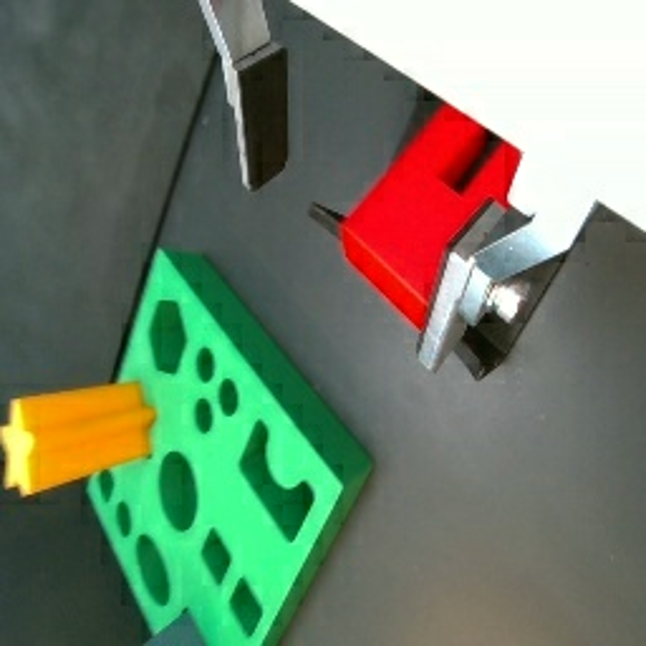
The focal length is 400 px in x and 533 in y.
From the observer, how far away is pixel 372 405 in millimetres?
299

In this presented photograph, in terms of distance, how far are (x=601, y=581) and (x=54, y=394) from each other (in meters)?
0.388

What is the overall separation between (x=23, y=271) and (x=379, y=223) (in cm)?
40.3

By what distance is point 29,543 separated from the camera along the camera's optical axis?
44.7 centimetres

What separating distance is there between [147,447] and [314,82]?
28.4 centimetres

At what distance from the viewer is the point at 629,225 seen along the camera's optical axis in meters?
0.214

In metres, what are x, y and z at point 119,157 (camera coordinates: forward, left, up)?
(0.394, 0.196, 0.126)

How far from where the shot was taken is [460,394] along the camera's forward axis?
0.865 feet

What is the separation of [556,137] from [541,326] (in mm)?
199

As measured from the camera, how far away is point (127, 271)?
1.434 ft

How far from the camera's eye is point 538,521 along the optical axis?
239 millimetres

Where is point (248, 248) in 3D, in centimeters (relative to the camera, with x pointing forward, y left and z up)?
(36.3, 6.1, 5.3)

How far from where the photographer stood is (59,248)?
415 millimetres

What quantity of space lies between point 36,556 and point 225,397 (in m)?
0.310

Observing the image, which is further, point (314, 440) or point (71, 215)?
point (71, 215)

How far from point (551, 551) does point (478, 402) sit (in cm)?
7.7

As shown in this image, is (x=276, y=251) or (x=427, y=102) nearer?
(x=427, y=102)

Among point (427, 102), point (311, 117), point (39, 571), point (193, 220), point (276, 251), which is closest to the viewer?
point (427, 102)

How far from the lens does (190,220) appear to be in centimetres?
40.6

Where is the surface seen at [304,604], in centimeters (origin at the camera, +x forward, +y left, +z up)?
(33.5, 1.0, -17.8)

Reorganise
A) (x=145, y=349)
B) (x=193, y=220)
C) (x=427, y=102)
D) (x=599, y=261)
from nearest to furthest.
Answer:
(x=599, y=261)
(x=427, y=102)
(x=145, y=349)
(x=193, y=220)

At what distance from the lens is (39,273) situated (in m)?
0.420

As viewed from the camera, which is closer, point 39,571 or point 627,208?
point 627,208
